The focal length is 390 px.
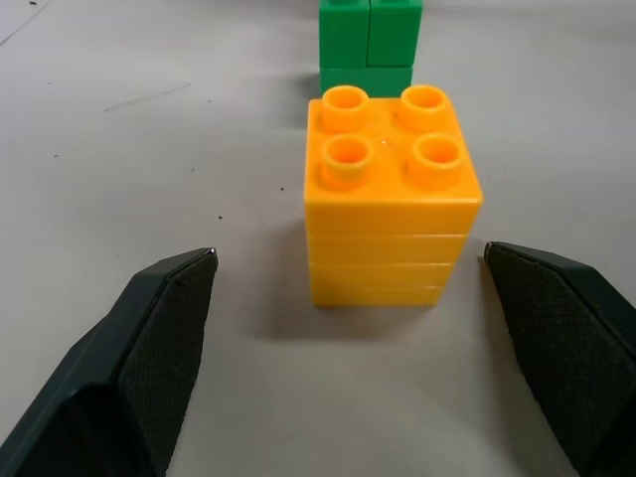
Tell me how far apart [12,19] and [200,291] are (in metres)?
0.212

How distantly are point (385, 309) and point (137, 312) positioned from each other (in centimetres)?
5.7

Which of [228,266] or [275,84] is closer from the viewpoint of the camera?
[228,266]

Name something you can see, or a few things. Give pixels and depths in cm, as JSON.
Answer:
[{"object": "yellow-orange cube", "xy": [394, 199], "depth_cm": 6.9}, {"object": "green cube", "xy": [366, 40], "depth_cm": 12.5}]

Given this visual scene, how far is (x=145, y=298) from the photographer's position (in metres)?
0.067

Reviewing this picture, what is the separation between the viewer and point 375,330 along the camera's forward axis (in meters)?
0.094

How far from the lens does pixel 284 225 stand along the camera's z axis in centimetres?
11.3

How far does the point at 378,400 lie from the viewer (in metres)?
0.084

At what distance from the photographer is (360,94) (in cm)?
8.3

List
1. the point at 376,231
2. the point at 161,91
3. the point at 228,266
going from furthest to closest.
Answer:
the point at 161,91
the point at 228,266
the point at 376,231

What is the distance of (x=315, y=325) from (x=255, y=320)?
1.5 centimetres

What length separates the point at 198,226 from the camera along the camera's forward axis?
0.113 metres

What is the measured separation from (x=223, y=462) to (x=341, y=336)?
3.6 centimetres

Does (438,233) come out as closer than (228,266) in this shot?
Yes

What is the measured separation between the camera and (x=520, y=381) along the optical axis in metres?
0.085

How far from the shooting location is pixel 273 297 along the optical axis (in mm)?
99

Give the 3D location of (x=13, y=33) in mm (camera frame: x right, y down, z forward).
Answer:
(-150, -102, 190)

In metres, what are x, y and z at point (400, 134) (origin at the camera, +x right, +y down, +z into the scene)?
(0.017, -0.022, 0.080)
